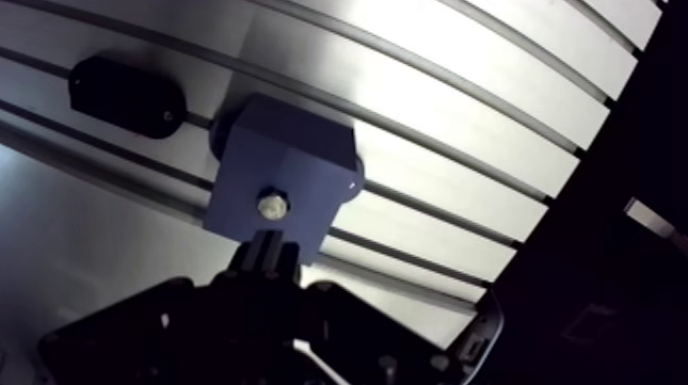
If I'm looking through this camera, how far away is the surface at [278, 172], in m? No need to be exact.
approx. 0.23 m
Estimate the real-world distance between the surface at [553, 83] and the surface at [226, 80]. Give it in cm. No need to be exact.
approx. 24 cm
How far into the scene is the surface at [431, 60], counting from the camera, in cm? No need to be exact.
approx. 27 cm
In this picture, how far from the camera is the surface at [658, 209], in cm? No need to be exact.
approx. 145 cm
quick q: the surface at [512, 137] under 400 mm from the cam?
yep
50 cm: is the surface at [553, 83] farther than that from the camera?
nope
